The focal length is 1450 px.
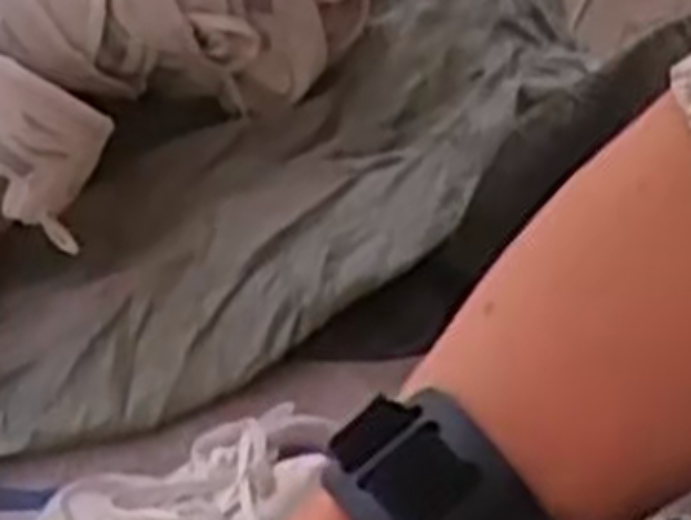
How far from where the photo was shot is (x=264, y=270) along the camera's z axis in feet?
3.064

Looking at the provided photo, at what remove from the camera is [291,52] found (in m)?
1.024

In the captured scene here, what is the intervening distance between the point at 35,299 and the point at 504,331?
27.57 inches

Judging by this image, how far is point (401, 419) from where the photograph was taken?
34.5 centimetres

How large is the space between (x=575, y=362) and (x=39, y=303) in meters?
0.671

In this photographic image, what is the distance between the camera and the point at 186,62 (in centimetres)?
97.7

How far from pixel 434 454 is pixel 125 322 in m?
0.623

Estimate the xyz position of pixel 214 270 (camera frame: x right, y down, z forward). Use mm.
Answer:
(-87, 7, 960)

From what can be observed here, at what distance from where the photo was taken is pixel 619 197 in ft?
1.124

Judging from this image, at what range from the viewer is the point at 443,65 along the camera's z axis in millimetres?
1095

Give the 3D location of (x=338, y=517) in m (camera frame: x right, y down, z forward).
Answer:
(-0.002, 0.059, 0.338)

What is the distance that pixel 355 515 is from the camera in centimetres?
33.6

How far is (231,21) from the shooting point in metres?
0.961

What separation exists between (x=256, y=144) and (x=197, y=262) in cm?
13.9

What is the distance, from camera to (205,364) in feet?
3.093

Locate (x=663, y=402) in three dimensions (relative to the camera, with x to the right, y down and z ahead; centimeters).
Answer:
(7.2, 3.3, 34.3)

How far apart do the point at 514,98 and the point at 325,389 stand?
0.227m

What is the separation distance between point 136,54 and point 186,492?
308mm
